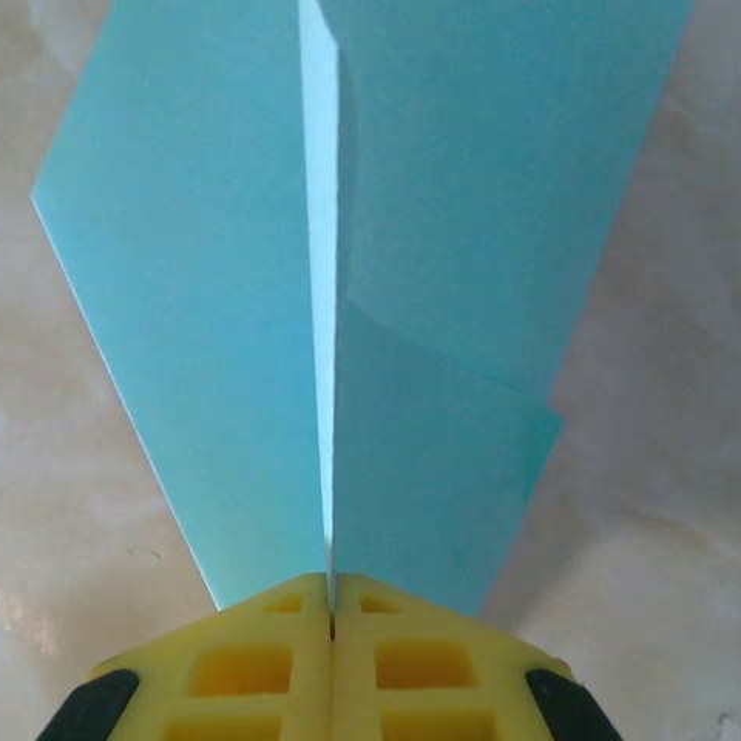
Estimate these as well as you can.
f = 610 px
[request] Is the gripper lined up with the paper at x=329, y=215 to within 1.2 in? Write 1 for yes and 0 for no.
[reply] 0
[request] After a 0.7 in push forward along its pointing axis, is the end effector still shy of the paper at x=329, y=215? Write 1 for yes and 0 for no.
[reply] 1
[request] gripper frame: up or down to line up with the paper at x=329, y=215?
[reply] up
